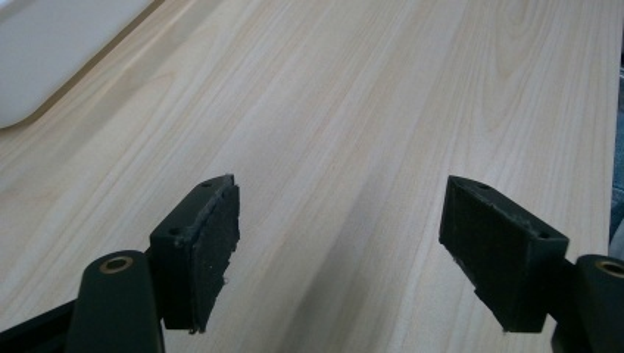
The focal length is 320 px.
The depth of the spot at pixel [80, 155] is 15.0 centimetres.
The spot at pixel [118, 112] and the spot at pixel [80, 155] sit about 2.7 centimetres from each other.
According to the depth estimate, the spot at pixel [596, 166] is 17.2 centimetres from the camera.
